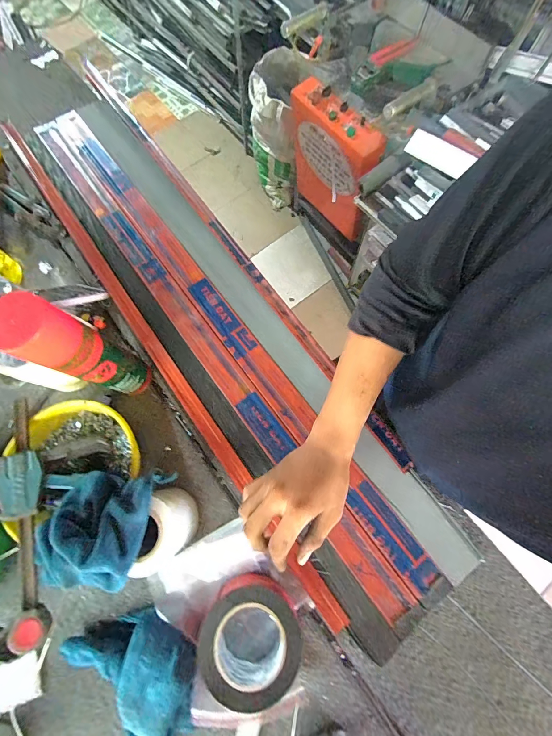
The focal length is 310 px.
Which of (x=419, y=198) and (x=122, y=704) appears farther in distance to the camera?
(x=419, y=198)

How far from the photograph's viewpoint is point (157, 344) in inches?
20.46

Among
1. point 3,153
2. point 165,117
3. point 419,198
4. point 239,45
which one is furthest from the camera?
point 165,117

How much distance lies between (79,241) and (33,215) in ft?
0.430

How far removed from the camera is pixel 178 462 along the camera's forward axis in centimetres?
48.5

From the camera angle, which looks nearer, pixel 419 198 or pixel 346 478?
pixel 346 478

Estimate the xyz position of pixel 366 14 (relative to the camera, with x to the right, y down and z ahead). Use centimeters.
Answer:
(31.8, -124.6, 106.5)

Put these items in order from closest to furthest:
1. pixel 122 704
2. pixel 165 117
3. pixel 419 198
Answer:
pixel 122 704
pixel 419 198
pixel 165 117

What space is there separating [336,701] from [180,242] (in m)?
0.720

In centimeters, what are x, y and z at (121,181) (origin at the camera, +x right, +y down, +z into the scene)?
(-31.4, -37.9, 61.7)

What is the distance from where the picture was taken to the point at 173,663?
1.245 ft

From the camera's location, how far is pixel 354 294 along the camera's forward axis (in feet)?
5.454

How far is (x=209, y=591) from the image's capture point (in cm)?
42.4

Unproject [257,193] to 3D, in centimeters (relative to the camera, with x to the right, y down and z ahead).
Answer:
(-12.0, -110.0, 192.4)

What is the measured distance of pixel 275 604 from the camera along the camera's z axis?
0.390m

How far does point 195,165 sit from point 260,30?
77.5cm

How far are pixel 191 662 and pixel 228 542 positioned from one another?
129mm

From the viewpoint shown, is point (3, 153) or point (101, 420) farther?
point (3, 153)

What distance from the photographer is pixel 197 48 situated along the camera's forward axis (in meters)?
1.729

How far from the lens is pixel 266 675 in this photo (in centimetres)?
37.3

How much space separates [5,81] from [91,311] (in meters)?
0.697

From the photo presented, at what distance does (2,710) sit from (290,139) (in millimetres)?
1919

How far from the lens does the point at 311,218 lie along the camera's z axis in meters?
1.755
